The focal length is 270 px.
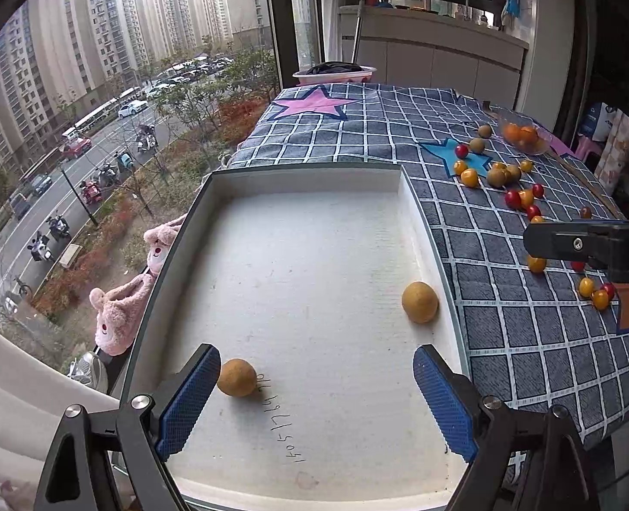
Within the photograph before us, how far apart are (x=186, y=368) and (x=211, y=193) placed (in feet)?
0.742

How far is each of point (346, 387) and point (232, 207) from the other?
21.7cm

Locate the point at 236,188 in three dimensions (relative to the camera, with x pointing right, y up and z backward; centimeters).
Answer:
(-8.8, 7.6, -28.6)

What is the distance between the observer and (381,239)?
0.235 m

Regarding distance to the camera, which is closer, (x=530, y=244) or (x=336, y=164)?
(x=530, y=244)

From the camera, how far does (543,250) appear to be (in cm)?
10.2

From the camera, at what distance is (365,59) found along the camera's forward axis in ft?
4.369

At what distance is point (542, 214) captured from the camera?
25.3cm

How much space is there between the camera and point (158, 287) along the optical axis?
0.178 m

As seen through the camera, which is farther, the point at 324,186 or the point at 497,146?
the point at 497,146

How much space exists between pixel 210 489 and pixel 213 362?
0.325 feet

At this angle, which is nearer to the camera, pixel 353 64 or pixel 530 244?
pixel 530 244

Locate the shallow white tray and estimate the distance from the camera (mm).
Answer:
[304, 181], 281 mm

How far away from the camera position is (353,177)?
27.4cm

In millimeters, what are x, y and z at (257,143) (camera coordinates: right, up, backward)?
(-89, 177, -389)

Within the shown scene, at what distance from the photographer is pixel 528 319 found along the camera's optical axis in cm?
17.0

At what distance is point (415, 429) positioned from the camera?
13.0cm

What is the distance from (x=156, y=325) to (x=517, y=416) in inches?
8.55
